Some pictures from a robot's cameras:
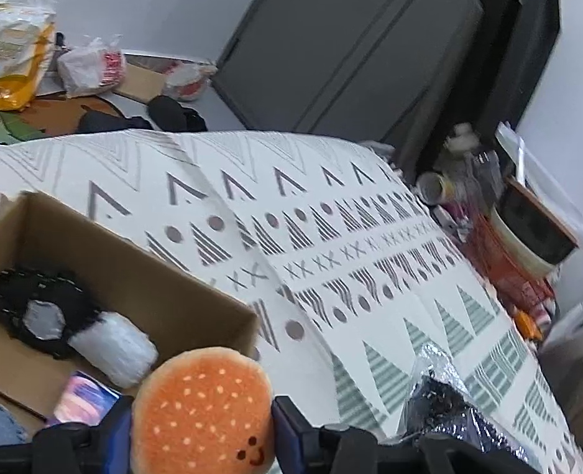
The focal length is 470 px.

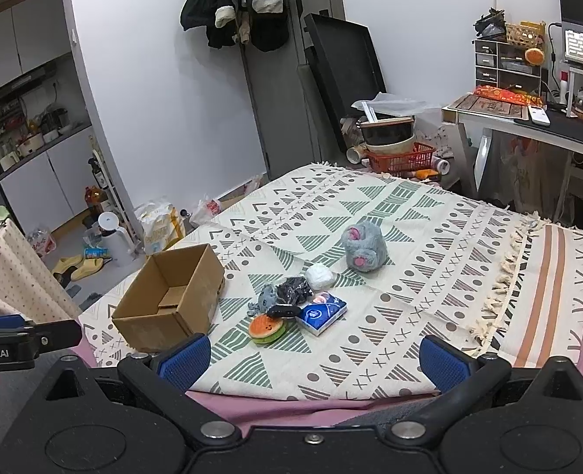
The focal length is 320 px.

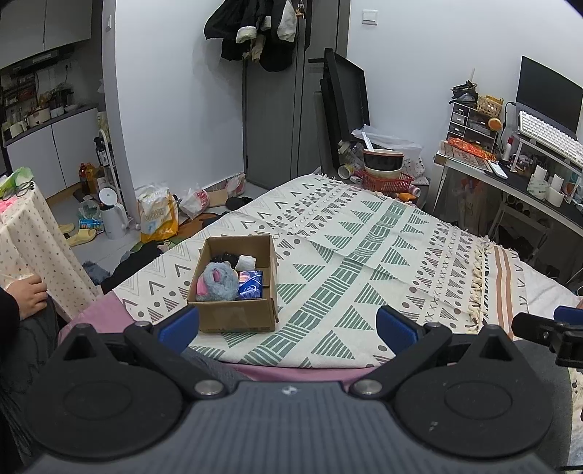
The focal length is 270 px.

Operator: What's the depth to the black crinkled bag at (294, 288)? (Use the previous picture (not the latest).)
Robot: approximately 557 mm
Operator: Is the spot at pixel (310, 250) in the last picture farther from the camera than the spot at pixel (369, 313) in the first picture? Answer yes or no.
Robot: yes
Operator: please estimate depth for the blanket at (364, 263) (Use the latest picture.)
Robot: approximately 652 mm
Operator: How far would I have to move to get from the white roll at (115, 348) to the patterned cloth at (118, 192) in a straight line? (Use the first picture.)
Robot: approximately 181 mm
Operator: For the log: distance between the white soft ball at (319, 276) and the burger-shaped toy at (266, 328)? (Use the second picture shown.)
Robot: approximately 139 mm
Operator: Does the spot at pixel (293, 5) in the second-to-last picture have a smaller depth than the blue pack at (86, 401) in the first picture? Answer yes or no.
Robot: no
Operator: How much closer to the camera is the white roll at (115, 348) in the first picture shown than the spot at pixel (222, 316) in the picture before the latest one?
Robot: 340 mm
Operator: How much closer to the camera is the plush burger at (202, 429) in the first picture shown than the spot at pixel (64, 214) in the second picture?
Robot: 2113 mm
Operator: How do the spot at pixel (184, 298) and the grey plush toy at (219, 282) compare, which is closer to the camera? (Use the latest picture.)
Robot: the grey plush toy at (219, 282)
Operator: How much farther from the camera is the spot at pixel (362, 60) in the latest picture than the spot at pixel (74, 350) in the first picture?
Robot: 877 mm
